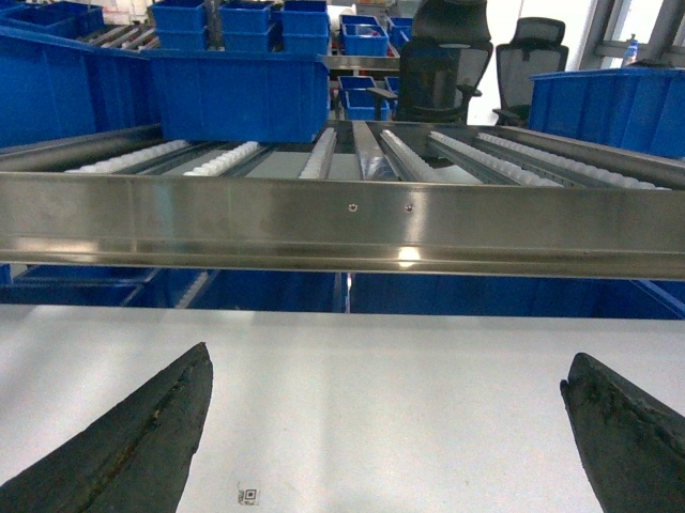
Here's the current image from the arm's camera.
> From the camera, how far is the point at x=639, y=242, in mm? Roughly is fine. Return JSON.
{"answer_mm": 462}
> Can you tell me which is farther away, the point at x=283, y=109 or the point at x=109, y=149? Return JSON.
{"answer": "point at x=283, y=109"}
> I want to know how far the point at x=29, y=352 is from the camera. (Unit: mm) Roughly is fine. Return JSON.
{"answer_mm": 453}
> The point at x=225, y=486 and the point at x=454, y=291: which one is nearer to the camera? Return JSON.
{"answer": "point at x=225, y=486"}
